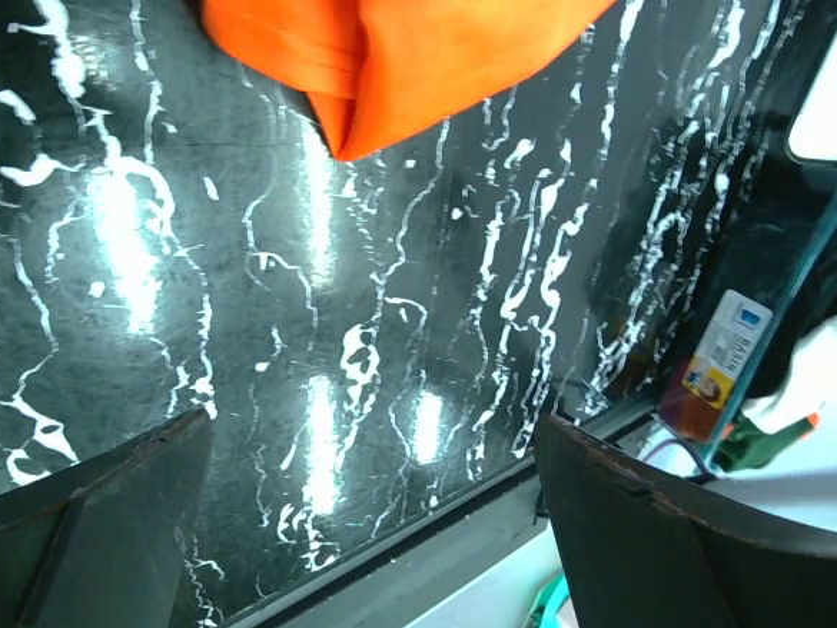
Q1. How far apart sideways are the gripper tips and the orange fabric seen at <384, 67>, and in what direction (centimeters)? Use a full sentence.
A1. The arm's lateral step to align the jaws with the orange fabric seen at <384, 67> is 0.2 cm right.

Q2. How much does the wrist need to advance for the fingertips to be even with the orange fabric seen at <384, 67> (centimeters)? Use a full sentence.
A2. For the fingertips to be even with the orange fabric seen at <384, 67>, the arm must advance 12.1 cm.

